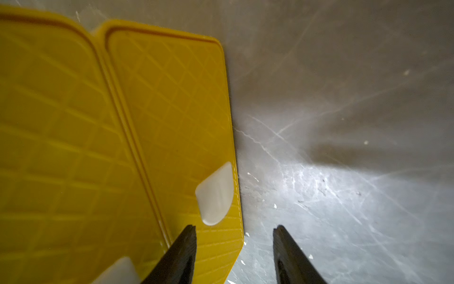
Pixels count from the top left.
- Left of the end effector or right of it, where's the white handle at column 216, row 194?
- left
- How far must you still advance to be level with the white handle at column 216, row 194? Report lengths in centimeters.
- 2.7 centimeters
